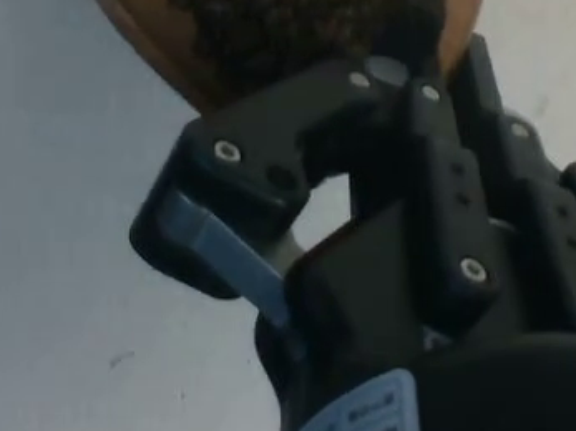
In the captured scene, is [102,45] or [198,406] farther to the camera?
[198,406]

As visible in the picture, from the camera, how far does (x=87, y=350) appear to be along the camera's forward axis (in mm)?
528

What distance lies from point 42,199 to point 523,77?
0.732 ft

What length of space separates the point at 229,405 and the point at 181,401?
26 millimetres

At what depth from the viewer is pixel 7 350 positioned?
1.739ft

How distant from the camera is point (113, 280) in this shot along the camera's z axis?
1.633 feet

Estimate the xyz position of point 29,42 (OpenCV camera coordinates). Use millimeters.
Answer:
(-107, -72, 418)

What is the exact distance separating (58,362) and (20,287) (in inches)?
2.11

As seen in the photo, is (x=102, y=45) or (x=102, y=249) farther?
(x=102, y=249)

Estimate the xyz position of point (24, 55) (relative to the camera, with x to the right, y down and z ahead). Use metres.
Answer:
(-0.110, -0.067, 0.422)

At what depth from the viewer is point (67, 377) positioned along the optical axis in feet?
1.775

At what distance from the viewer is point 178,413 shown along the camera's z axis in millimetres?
554

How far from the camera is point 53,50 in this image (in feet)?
1.379

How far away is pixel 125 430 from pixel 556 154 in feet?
0.929

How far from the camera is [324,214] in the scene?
0.468m

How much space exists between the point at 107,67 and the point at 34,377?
199 mm

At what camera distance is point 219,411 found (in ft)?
1.809

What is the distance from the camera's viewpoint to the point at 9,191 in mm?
466

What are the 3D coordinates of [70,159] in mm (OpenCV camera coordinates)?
(-98, -25, 454)

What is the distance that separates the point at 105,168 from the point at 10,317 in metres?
0.111
